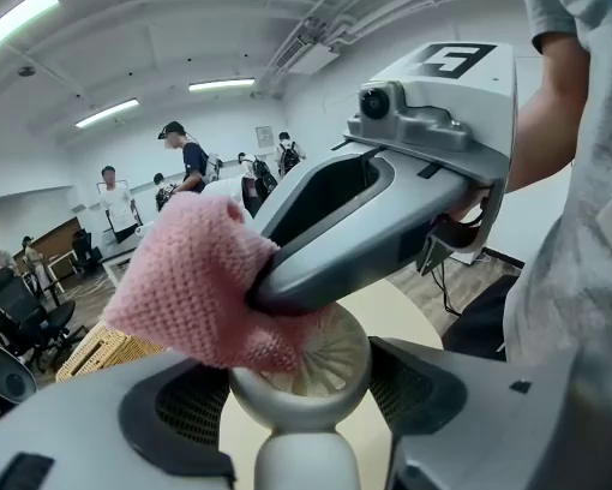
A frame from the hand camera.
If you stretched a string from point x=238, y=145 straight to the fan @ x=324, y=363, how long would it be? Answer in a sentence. It's about 5.10 m.
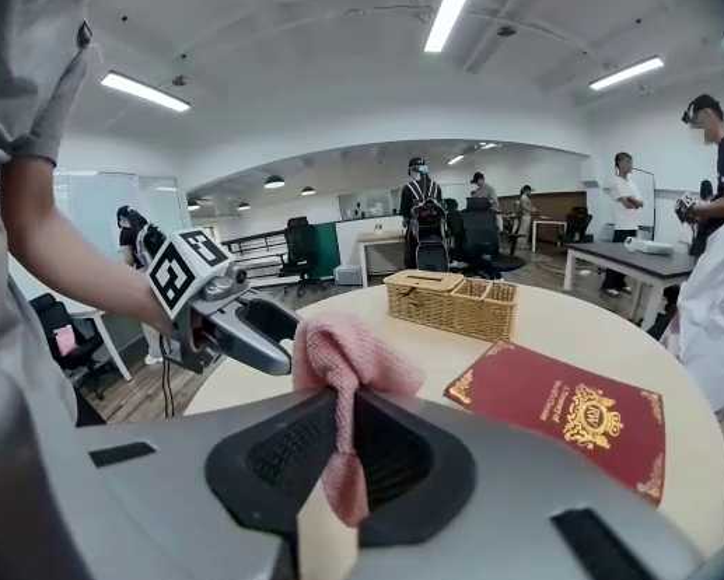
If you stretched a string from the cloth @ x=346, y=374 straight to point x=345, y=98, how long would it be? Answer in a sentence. It's about 3.85 m.
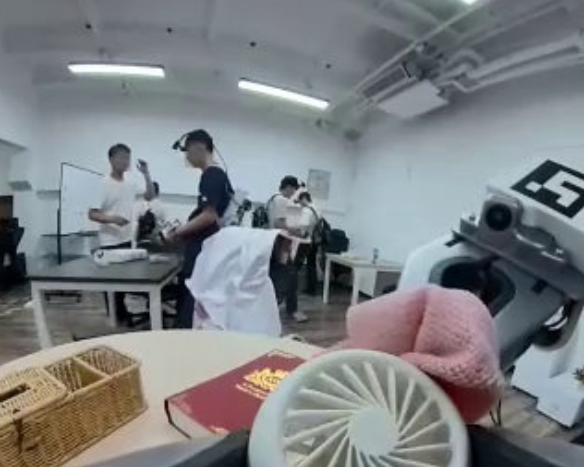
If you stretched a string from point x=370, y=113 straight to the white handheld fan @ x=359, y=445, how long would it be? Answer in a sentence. It's about 5.55 m.
